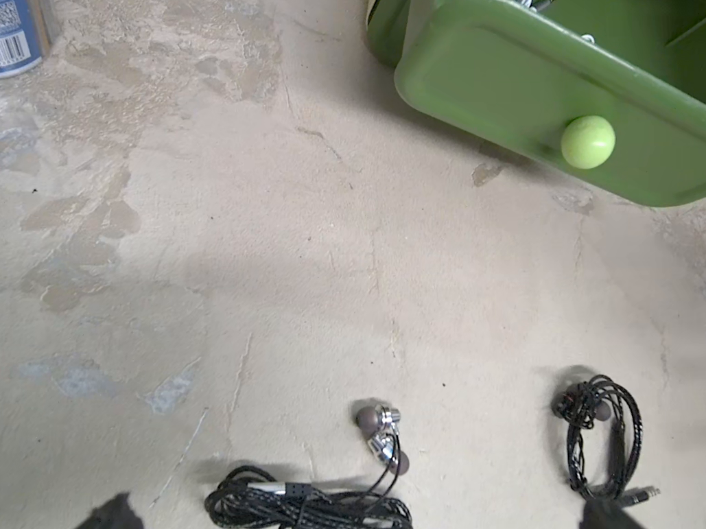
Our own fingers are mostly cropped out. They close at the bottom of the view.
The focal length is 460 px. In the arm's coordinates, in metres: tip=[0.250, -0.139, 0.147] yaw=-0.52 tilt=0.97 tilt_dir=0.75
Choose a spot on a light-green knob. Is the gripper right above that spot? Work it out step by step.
Light-green knob: at (589, 134)
Going straight down, the gripper lands at: (256, 509)
Gap right in the image: about 0.121 m
Gap up in the image: about 0.147 m
Image right, in the arm's axes = (cos(yaw), sin(yaw)) = (cos(-0.52), sin(-0.52)) = (0.868, -0.497)
Image up, in the arm's axes = (-sin(yaw), cos(yaw)) = (0.497, 0.868)
Move = gap right * image right + gap up * image up = 0.121 * (0.868, -0.497) + 0.147 * (0.497, 0.868) = (0.178, 0.067) m
New position = tip + move = (0.250, -0.139) + (0.178, 0.067) = (0.428, -0.072) m
Length of the move = sqrt(0.178^2 + 0.067^2) = 0.190 m
Lined up (within 0.02 m)? 0.190 >= 0.02, so no
